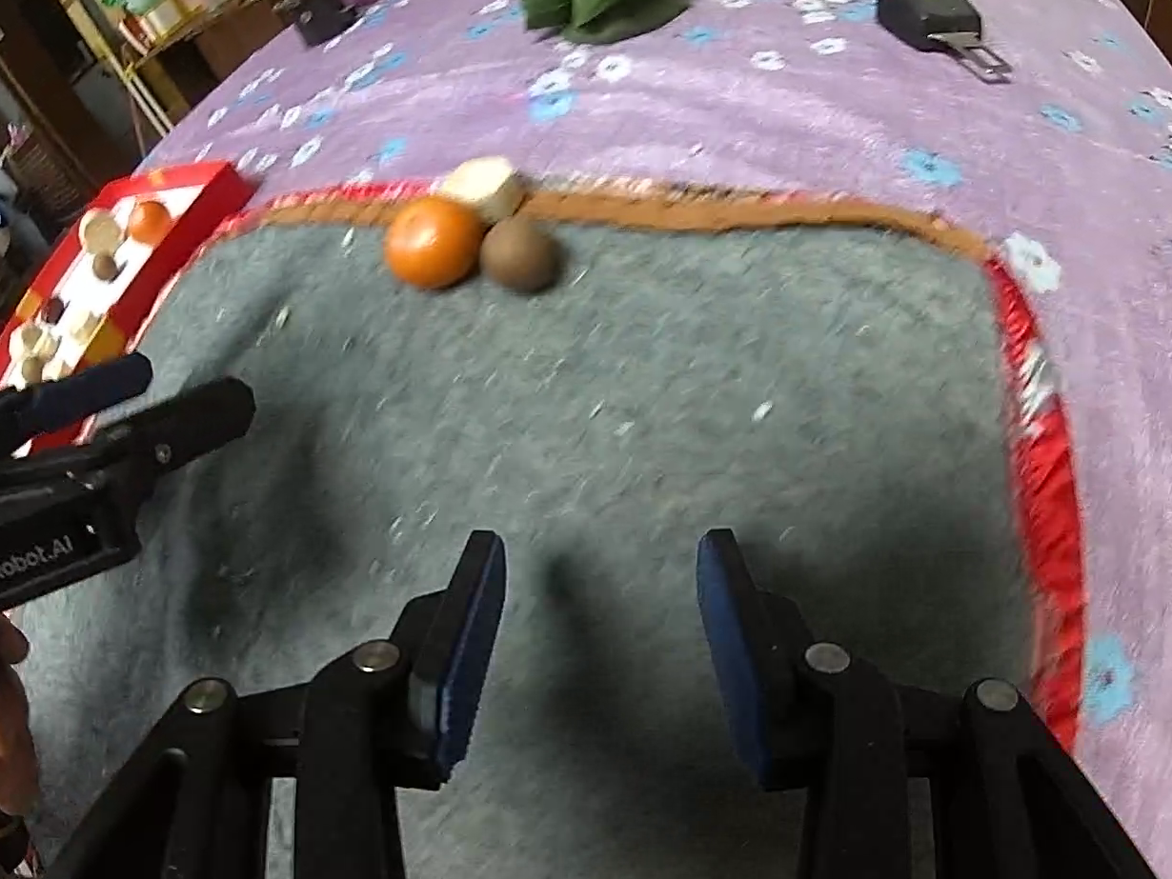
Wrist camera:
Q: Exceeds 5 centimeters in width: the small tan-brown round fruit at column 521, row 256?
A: No
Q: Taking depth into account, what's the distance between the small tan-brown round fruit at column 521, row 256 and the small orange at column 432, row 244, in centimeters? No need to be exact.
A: About 3 centimeters
